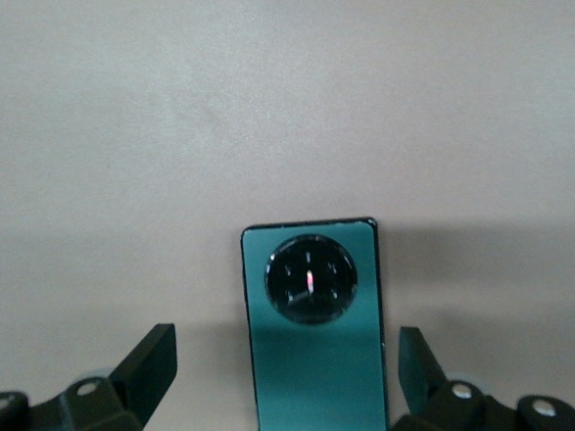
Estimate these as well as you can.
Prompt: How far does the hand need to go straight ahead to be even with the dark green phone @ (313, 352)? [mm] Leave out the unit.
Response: 34

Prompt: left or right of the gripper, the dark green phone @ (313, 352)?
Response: right

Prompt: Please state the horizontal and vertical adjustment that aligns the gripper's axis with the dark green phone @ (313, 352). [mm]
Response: right by 10 and down by 26

